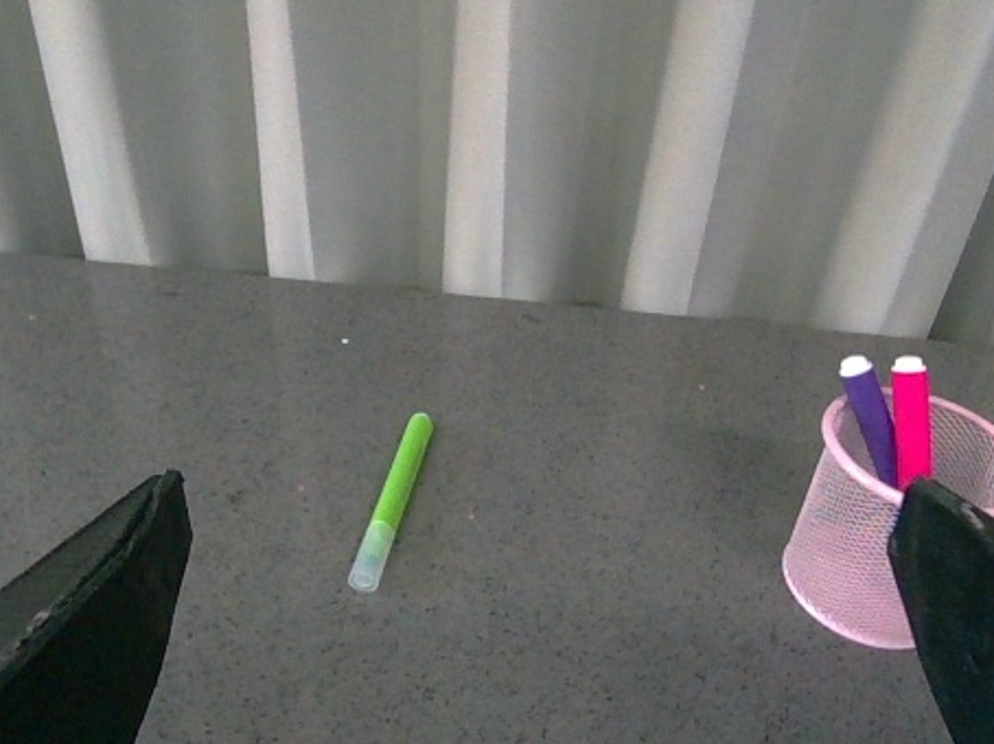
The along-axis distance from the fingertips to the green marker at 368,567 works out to twenty-five centimetres.
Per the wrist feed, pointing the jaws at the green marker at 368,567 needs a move down.
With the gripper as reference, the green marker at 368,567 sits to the left.
